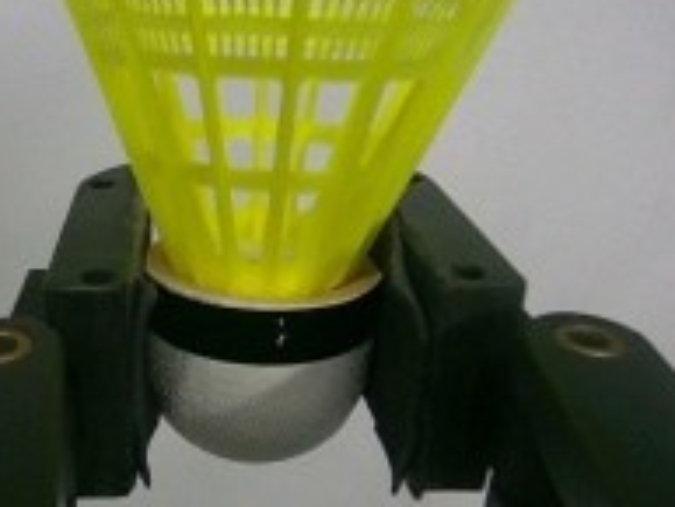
Under 30 inches from the camera, point (655, 211)? Answer yes or no.
yes
i need the depth for point (648, 250)
Report lengths in inches. Tell me briefly.
It's about 11.2 inches away.
Depth estimate for point (211, 270), please. Report lengths in inches. Tell me briefly.
The camera is 3.4 inches from point (211, 270).
What's the distance from my viewpoint to point (264, 201)? Report lengths in inches. Tell me briefly.
Approximately 3.3 inches.
Give the depth of point (491, 435) relative to the camera. Report lengths in inches. Tell me briefly.
Looks like 3.5 inches.
